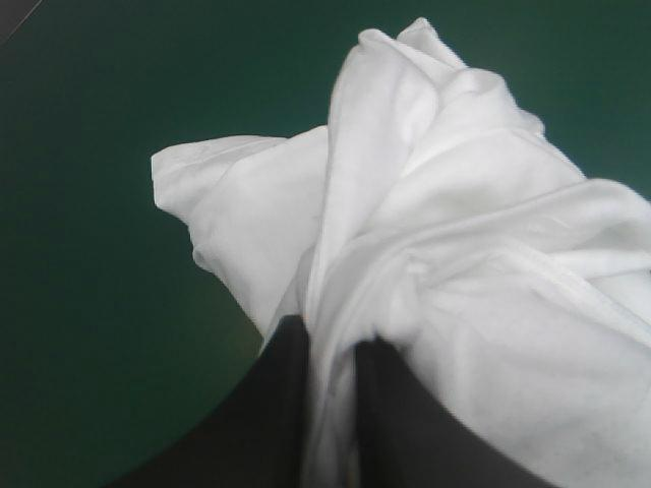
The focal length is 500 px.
Q: distance camera the spot at pixel (281, 383)
A) 8.7 cm
B) 14.5 cm
A: A)
Q: Find out if the spot at pixel (455, 458) is farther than 20 cm from the camera
A) Yes
B) No
A: B)
Q: Tell me which of the spot at pixel (216, 418) and the spot at pixel (307, 318) sits nearer to the lens.
A) the spot at pixel (307, 318)
B) the spot at pixel (216, 418)
A: B)
